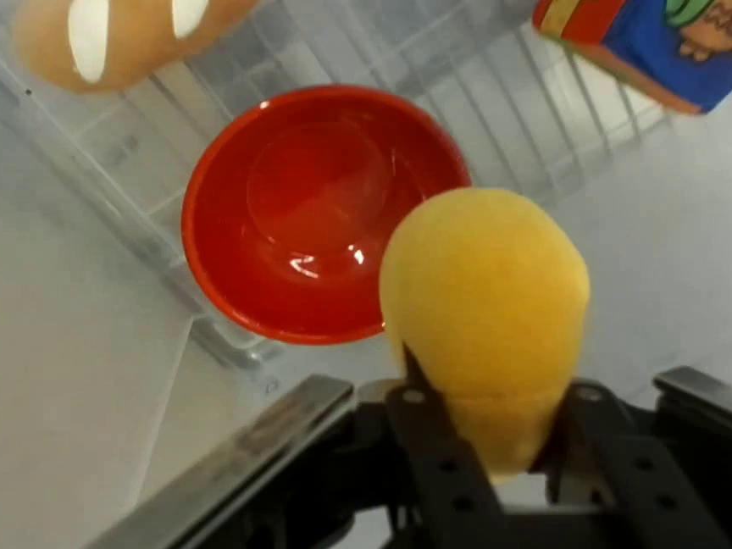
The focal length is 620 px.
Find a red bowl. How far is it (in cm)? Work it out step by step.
Location: (321, 212)
Edge pixels: (242, 326), (382, 91)
Apparent span = √((382 - 242)² + (326 - 91)²) = 274 px
Physical span ≈ 15.2 cm
Distance = focal length × physical span / apparent span = 620 × 15.2 / 274 = 34.4 cm
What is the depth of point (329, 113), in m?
0.330
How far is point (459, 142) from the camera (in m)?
0.382
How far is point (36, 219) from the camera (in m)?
0.327
